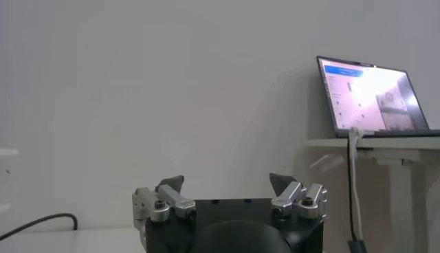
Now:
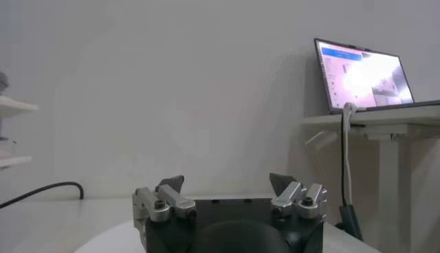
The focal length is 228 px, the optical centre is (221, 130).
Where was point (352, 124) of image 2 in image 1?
[359, 148]
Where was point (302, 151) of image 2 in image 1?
[307, 173]
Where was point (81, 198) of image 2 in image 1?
[75, 229]
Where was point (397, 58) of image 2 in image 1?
[404, 74]
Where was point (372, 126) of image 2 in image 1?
[381, 150]
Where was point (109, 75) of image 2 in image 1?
[106, 101]
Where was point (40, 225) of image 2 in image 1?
out of view
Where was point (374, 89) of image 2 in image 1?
[382, 108]
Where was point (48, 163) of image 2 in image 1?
[42, 192]
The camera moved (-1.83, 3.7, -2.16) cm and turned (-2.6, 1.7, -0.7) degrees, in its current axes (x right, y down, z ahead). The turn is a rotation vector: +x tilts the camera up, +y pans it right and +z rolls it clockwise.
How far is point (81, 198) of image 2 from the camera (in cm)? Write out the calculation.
Match in image 1: (75, 229)
Lens distortion: small
Corrected for the turn = (75, 229) rotated by (2.6, -1.7, 0.7) degrees = (67, 217)
Parallax in y = 217 − 198 = 19 px
Pixels from centre = 217 − 130 = 87 px
Depth = (focal length × move down − pixels from centre × move ahead) / parallax = (228 × 3.7 − 87 × (-2.16)) / 19 = (843.6 − (-187.92)) / 19 = 1031.52 / 19 = 54.3 cm
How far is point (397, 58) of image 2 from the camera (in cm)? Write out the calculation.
Match in image 1: (404, 74)
Lens distortion: small
Corrected for the turn = (404, 74) rotated by (2.6, -1.7, 0.7) degrees = (396, 67)
Parallax in y = 67 − 58 = 9 px, too small to triangulate
Depth ≈ 85.5 cm
